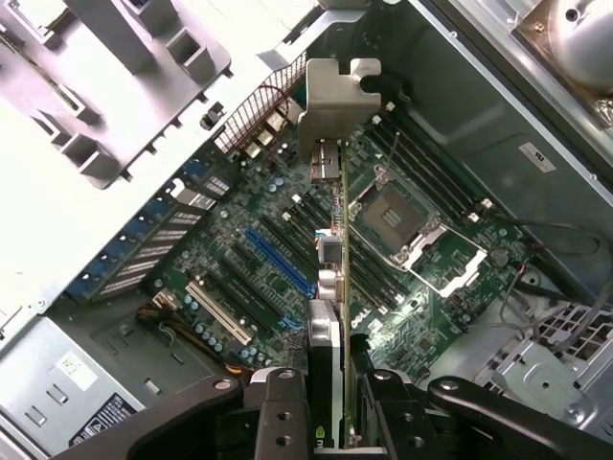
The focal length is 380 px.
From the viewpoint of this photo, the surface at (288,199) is 40 centimeters away.
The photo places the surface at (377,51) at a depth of 35 centimeters.
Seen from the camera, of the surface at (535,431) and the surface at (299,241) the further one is the surface at (299,241).
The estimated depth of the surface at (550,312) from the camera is 42 centimeters.
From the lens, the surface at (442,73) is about 30 centimeters away.
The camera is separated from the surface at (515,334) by 42 centimeters.
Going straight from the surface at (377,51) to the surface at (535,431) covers 35 centimeters.
